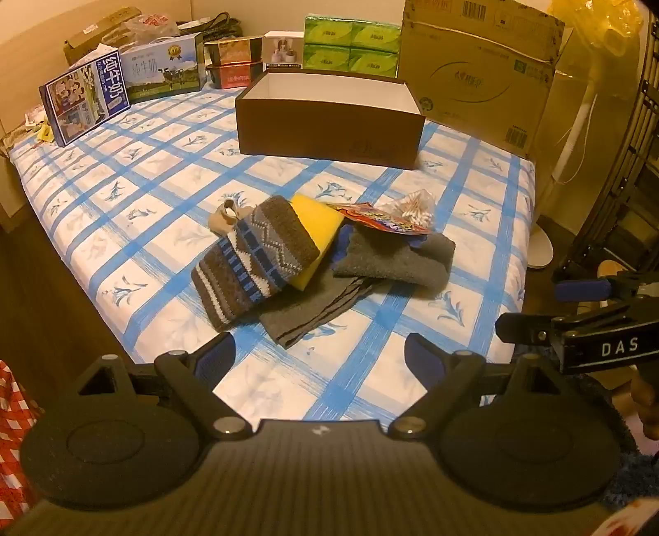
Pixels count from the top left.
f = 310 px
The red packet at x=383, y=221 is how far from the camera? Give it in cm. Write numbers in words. thirty-seven centimetres
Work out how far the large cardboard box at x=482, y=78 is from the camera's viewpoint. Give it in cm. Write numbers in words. fifty-eight centimetres
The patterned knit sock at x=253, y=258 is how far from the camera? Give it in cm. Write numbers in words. thirty-two centimetres
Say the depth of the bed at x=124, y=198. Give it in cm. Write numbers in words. forty-seven centimetres
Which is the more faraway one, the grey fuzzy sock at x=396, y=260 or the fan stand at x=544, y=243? the fan stand
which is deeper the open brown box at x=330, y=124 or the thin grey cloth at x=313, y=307 the open brown box
